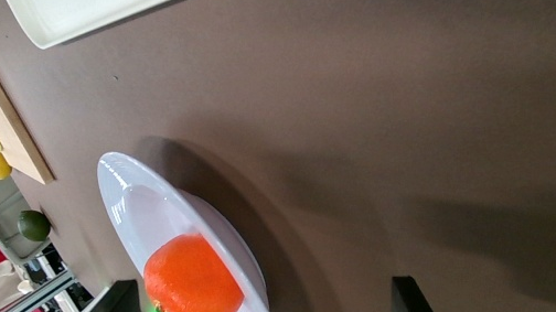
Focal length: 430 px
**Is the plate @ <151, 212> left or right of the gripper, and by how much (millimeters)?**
Best guess: 106 mm left.

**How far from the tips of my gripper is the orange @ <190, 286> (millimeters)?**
142 mm away.

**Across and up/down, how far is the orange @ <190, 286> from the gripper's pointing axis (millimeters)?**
It's 58 mm left and 59 mm down in the gripper's frame.

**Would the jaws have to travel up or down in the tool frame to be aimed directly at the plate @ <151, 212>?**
In the tool frame, the vertical direction toward the plate @ <151, 212> is down.

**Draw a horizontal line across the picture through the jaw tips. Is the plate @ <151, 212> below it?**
No.

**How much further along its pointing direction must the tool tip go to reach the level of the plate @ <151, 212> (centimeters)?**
About 18.6 cm, forward only.

